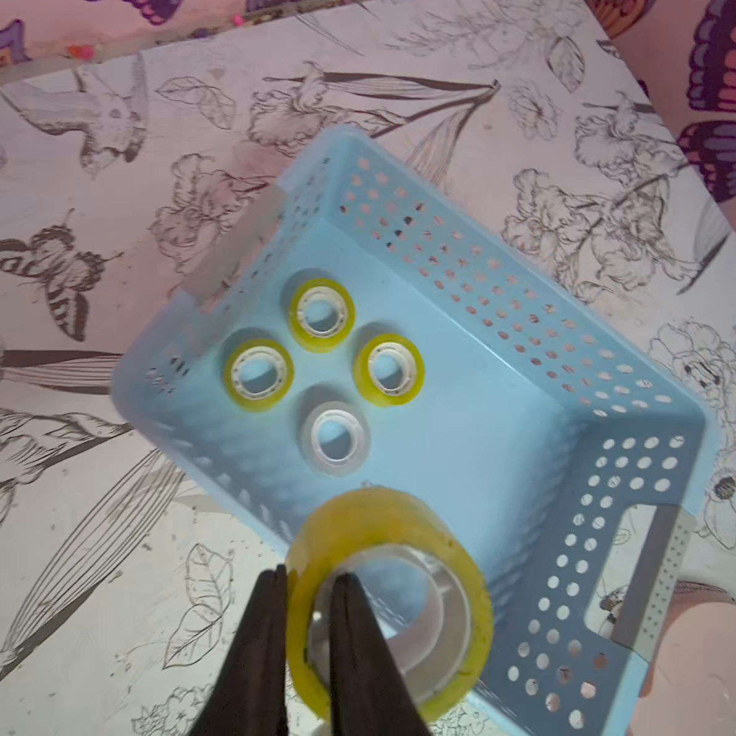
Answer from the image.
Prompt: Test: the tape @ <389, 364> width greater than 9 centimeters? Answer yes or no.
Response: no

